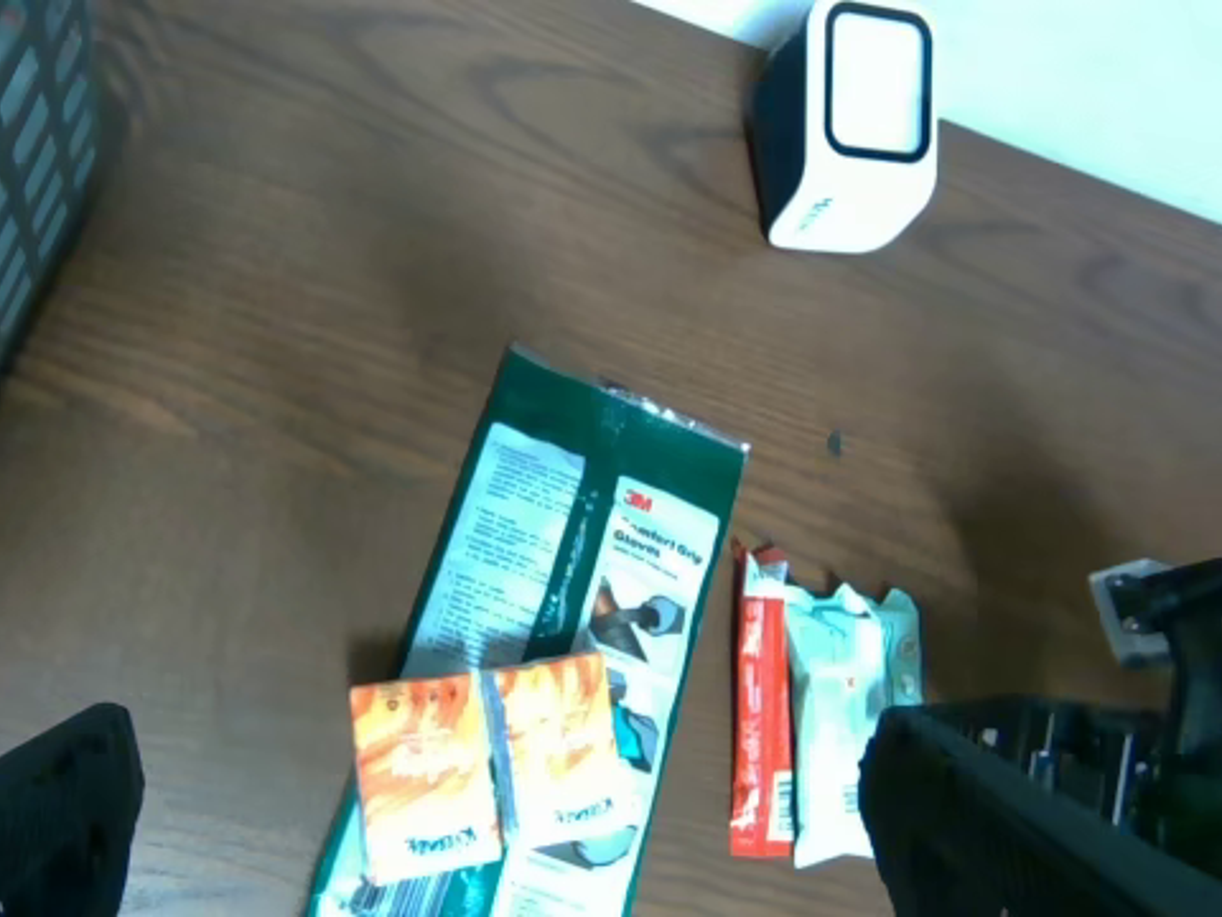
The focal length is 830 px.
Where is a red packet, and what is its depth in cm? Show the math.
Pixel: (762, 775)
Opposite edges: (762, 551), (762, 857)
Size in the image = 857 - 551 = 306 px
Actual size ≈ 14.8 cm
Depth = focal length × actual size / size in the image = 830 × 14.8 / 306 = 40.1 cm
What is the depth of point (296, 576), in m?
0.378
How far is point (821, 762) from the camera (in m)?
0.397
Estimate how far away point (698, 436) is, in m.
0.448
